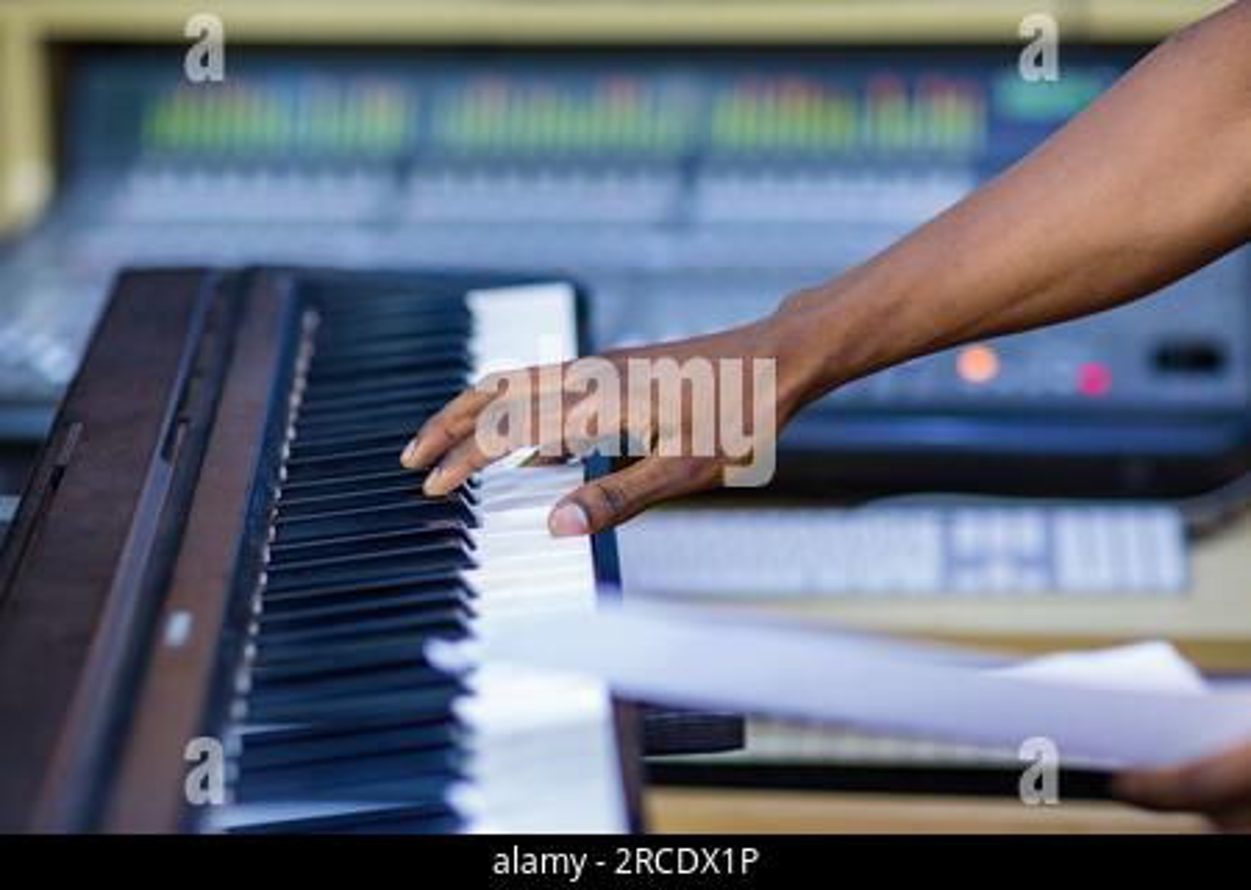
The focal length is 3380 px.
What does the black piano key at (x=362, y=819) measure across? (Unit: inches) That'd be about 0.4in.
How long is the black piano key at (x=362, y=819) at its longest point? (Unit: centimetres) About 9.0cm.
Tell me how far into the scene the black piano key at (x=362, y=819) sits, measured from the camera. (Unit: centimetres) Looks like 134.9cm.
